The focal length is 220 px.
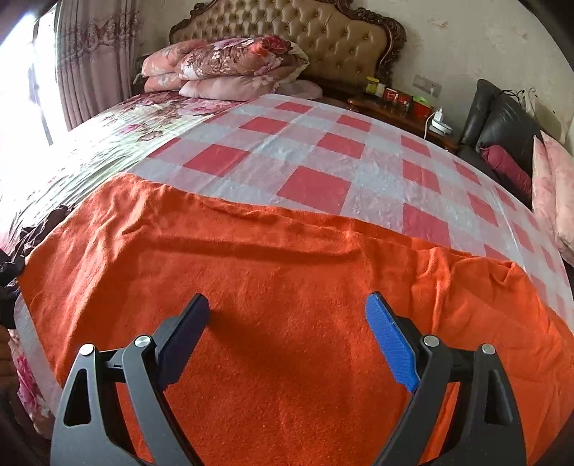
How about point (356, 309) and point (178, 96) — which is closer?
point (356, 309)

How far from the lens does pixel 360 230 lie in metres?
0.157

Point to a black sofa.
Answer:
(502, 125)

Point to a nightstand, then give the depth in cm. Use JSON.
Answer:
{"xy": [393, 118], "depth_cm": 80.9}

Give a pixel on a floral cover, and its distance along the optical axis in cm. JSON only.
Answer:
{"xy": [118, 143], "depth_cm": 65.9}

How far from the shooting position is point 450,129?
767mm

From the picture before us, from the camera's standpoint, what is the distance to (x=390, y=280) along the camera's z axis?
0.133 meters

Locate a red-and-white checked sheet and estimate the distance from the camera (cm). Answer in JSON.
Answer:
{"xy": [316, 157], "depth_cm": 23.3}

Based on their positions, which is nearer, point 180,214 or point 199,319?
point 199,319

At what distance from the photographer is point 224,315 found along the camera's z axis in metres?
0.114

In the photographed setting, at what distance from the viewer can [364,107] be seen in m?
0.836

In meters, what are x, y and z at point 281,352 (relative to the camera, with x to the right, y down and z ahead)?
(-0.004, 0.059, 0.103)

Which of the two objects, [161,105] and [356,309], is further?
[161,105]

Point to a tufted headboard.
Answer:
(323, 39)

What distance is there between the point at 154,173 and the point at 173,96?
53.54 inches

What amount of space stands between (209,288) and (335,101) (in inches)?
52.49

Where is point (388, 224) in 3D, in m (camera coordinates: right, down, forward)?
(0.085, -0.012, 0.175)

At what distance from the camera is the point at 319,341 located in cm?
10.8

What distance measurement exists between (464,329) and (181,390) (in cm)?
17.7

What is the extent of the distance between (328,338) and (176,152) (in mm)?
249

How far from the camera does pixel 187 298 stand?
11.7 centimetres

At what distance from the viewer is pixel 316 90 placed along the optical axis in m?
1.103
